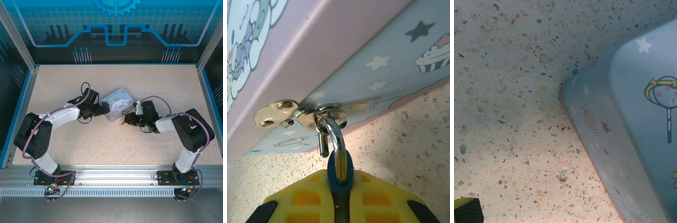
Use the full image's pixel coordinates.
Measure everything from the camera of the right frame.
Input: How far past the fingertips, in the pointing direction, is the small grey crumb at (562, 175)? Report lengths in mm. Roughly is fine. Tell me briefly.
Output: Roughly 50mm.
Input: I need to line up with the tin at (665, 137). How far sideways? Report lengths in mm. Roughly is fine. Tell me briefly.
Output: Around 31mm to the right.
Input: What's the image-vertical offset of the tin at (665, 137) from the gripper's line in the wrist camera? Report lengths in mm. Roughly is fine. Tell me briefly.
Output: 33mm up relative to the gripper axis.
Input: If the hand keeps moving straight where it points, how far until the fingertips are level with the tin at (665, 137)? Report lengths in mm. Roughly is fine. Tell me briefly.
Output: 6mm in the pointing direction.
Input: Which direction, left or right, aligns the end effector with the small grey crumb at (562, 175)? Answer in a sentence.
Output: The answer is left.
